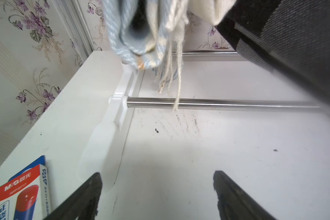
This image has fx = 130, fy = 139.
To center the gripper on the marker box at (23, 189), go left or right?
Left

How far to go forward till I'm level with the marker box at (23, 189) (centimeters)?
3.1cm

